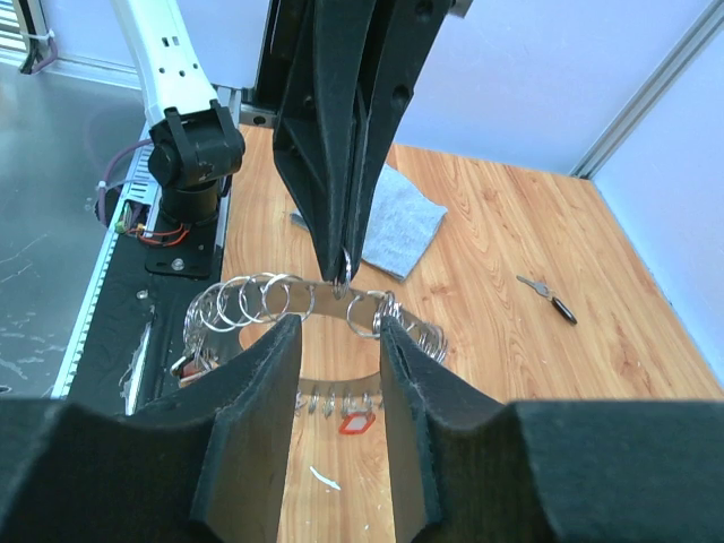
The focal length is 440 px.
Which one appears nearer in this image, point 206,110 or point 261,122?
point 261,122

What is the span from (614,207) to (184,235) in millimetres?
811

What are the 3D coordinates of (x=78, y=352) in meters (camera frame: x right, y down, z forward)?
(-0.264, 0.079, 0.412)

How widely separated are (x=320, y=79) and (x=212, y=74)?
2.161 ft

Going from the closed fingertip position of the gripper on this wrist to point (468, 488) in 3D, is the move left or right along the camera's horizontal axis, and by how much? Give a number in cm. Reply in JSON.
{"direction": "right", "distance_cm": 1.9}

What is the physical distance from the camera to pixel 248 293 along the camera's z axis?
0.196 meters

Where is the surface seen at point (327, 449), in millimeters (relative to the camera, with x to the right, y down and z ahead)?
(-30, 174, 423)

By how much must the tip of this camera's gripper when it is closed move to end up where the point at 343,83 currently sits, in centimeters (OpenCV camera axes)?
(0.0, -9.2, 2.3)

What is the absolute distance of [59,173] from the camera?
0.536m

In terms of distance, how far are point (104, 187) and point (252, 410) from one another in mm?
548

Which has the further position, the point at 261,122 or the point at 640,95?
the point at 640,95

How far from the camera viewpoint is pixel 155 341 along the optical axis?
17.34 inches

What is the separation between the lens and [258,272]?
530mm

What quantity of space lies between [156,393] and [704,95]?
925 millimetres

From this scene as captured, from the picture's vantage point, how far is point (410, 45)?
171mm

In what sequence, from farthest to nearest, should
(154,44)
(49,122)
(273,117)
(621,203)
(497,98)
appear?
(621,203)
(497,98)
(49,122)
(154,44)
(273,117)

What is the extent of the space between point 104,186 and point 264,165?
0.215 meters

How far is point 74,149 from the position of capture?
1.864 ft

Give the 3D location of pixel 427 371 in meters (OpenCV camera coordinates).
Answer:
(0.015, 0.022, 0.095)

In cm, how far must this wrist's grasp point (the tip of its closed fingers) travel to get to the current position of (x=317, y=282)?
5.0

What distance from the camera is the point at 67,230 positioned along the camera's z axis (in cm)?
49.0

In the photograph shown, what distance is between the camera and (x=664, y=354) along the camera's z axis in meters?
0.642

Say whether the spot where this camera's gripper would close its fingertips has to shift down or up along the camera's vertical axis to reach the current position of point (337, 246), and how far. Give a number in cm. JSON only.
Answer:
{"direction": "up", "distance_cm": 2.9}

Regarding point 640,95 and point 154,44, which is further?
point 640,95

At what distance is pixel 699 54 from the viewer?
743 millimetres

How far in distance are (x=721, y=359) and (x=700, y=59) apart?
50.0cm

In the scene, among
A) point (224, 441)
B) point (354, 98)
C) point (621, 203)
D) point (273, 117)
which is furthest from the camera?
point (621, 203)
